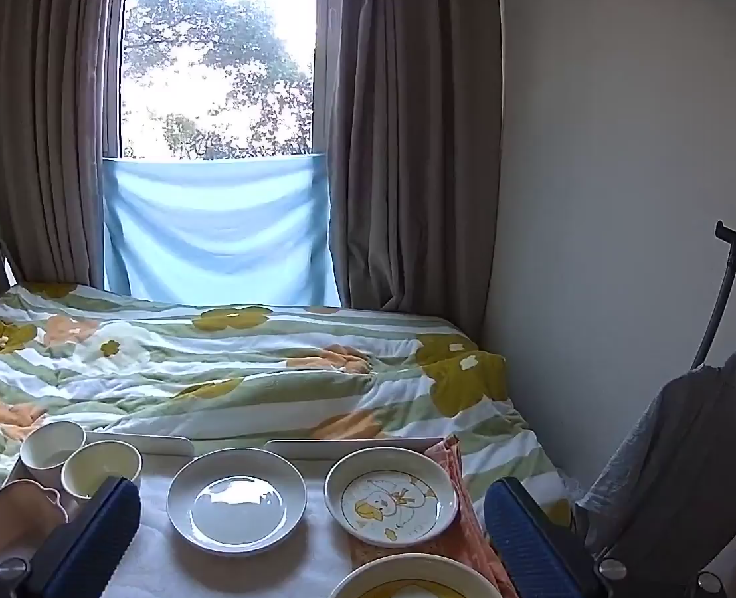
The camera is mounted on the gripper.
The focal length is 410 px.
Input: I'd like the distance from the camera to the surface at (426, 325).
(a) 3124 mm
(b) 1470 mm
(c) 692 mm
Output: (b)
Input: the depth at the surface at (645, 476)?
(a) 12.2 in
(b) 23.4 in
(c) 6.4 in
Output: (a)
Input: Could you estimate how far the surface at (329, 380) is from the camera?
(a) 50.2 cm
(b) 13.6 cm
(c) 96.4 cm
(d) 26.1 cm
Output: (c)
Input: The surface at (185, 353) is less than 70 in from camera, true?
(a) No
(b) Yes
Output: (b)
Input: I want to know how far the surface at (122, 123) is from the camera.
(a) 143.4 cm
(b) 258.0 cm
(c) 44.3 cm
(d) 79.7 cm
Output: (a)
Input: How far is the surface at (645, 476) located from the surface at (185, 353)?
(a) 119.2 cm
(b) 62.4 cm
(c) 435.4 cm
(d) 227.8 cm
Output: (a)
